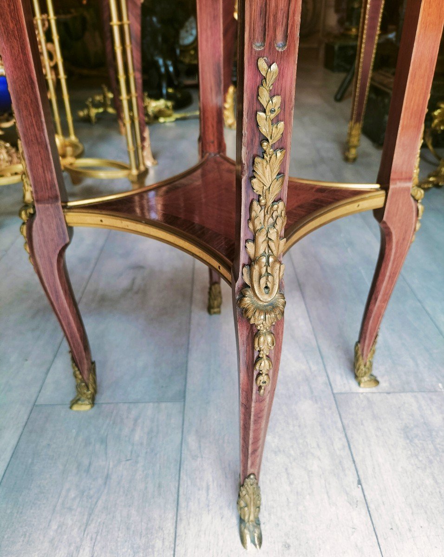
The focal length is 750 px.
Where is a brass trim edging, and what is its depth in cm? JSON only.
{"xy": [153, 234], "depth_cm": 79.2}
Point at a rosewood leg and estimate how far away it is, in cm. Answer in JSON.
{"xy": [61, 298], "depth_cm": 82.8}
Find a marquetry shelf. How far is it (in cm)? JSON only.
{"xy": [212, 210], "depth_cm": 82.0}
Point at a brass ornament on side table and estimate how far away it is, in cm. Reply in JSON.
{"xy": [265, 233], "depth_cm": 64.4}
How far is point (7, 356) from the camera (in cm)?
100.6
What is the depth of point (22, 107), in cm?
72.7
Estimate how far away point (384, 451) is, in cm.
85.3
